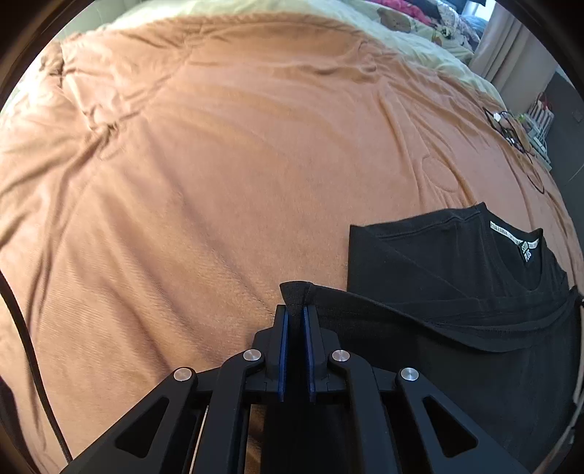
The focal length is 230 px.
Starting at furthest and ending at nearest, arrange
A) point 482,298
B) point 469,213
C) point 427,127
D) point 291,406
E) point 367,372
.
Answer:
point 427,127 > point 469,213 > point 482,298 > point 291,406 > point 367,372

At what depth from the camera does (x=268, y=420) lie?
0.096 metres

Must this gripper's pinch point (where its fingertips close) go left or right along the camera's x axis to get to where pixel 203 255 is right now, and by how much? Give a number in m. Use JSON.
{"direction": "left", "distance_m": 0.056}

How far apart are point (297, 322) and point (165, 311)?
7.6 centimetres

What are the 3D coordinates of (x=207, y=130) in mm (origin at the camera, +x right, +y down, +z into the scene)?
(-84, -119, 183)

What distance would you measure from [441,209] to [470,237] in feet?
0.132

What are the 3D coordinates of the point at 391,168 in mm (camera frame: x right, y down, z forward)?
(92, -81, 189)

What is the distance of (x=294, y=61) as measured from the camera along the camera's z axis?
10.72 inches

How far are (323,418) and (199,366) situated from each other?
0.239ft

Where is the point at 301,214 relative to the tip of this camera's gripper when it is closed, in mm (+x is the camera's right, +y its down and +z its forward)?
(5, -62, 22)

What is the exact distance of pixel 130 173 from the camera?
15.3 centimetres

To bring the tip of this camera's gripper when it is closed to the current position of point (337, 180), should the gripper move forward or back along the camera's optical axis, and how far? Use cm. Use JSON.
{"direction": "forward", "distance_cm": 4.1}

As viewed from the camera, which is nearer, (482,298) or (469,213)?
(482,298)

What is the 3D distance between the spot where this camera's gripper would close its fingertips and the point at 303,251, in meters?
0.038

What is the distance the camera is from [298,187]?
16.3 centimetres

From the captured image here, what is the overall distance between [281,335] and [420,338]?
0.308 ft

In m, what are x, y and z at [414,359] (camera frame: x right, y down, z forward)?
(0.075, 0.066, 0.113)

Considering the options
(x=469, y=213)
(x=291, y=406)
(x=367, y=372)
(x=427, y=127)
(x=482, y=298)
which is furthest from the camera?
(x=427, y=127)

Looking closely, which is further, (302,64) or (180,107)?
(302,64)

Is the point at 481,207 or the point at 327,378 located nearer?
the point at 327,378

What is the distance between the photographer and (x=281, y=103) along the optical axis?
0.213 meters

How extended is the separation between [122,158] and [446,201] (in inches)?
12.96

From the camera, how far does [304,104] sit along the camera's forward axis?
8.52 inches

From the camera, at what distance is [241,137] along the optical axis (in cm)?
18.2

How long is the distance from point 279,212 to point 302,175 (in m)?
0.041

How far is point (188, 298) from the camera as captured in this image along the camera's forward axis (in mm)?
118

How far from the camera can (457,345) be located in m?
0.117
